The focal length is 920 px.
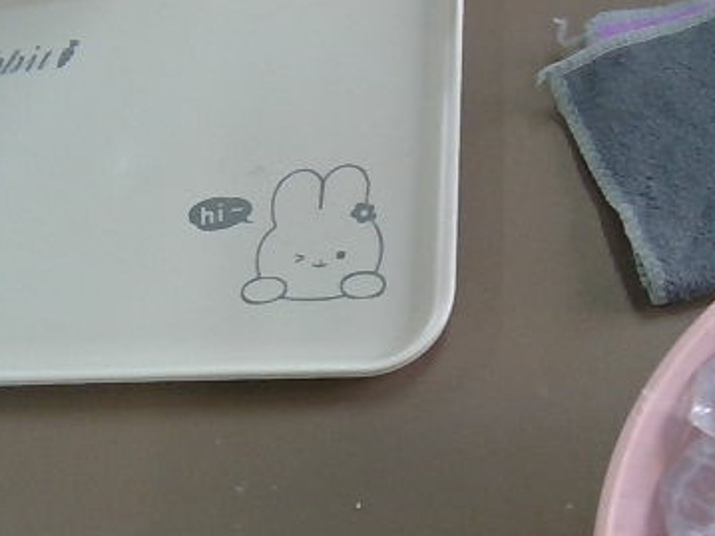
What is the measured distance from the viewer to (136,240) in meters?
0.404

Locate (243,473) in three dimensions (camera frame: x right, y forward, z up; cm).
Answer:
(-4.3, 34.4, -7.7)

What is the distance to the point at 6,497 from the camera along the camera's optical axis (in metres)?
0.363

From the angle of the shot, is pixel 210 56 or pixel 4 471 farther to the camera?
pixel 210 56

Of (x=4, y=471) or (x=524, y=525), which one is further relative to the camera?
(x=4, y=471)

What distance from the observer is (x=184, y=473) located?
0.350m

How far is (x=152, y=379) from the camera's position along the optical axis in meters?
0.363

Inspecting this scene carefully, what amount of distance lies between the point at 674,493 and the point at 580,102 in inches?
7.13

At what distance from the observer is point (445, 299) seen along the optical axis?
348mm

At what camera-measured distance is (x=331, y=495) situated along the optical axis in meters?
0.332

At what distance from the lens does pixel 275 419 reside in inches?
13.82

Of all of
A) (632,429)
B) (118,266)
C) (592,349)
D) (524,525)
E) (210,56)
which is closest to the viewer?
(632,429)

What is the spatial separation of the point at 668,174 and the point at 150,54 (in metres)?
0.248

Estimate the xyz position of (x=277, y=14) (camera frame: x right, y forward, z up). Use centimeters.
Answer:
(-3.7, 44.5, 11.8)

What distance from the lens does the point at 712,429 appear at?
24.7 centimetres

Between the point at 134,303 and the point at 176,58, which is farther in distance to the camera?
the point at 176,58

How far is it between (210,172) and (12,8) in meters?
0.162

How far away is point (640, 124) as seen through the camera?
1.187ft

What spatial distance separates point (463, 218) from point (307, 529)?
0.137m

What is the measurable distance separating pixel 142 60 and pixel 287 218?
122mm

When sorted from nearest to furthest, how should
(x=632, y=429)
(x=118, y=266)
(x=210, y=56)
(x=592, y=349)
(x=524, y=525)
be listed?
(x=632, y=429) < (x=524, y=525) < (x=592, y=349) < (x=118, y=266) < (x=210, y=56)

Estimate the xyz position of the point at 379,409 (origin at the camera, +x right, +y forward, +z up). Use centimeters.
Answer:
(0.8, 34.3, -5.3)

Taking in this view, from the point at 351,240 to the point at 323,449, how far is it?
88 mm
